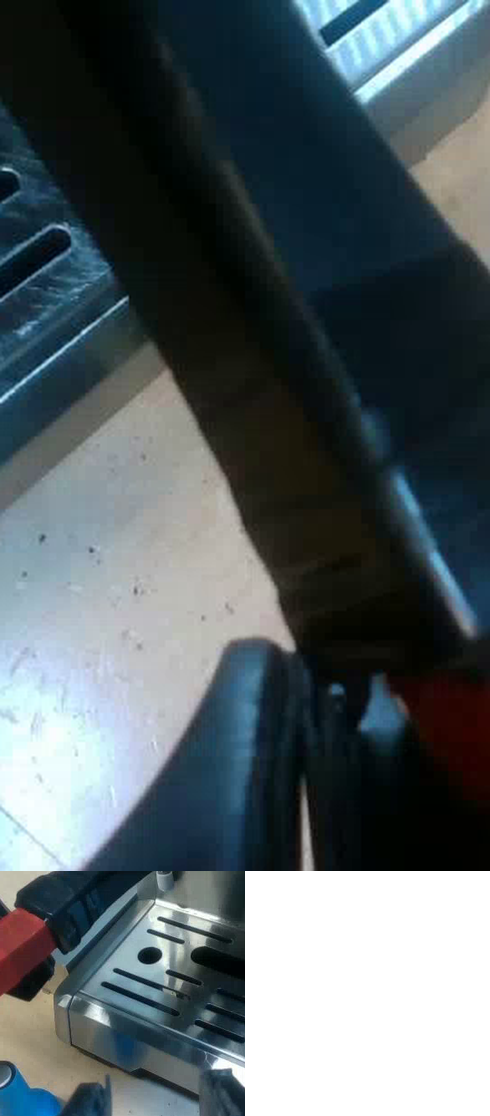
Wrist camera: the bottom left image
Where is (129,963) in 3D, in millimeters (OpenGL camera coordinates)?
(6, 23, -392)

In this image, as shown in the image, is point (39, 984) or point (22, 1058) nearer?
point (39, 984)

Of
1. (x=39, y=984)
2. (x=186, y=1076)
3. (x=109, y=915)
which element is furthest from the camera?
(x=109, y=915)

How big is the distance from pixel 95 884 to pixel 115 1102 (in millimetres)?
184

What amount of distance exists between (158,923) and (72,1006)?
103 millimetres

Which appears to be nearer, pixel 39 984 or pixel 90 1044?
pixel 39 984

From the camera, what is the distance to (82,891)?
0.244 meters

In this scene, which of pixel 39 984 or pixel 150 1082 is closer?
pixel 39 984

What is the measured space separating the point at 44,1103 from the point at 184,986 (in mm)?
130

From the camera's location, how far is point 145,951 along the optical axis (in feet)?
1.319

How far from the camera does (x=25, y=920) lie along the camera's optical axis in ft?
0.738

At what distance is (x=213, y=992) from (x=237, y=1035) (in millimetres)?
41

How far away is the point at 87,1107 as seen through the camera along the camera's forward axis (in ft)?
0.368

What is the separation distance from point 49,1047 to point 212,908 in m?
0.174

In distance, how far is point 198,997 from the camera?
1.169 ft

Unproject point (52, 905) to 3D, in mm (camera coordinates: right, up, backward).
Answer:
(-31, 39, -230)

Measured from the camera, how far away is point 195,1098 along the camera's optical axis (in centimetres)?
36.6

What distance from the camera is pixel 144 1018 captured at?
0.352m

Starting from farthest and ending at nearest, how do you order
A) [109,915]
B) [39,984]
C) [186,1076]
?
1. [109,915]
2. [186,1076]
3. [39,984]

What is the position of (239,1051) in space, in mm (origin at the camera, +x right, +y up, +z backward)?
(74, -37, -319)

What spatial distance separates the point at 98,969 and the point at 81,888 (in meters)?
0.155

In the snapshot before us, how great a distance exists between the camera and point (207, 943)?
1.282 feet

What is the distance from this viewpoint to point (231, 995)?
0.353m
